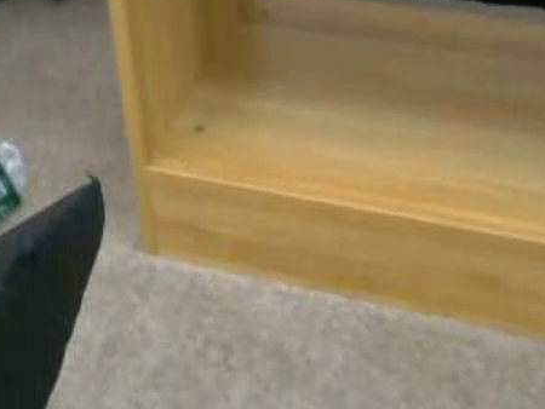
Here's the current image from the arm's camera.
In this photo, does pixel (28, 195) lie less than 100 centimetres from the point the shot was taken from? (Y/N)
Y
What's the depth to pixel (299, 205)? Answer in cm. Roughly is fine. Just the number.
56
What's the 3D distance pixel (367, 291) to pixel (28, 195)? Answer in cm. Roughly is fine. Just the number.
43
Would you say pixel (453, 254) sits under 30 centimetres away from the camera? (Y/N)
N
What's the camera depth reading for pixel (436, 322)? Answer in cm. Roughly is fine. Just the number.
57
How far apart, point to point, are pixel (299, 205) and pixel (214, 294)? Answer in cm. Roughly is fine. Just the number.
12
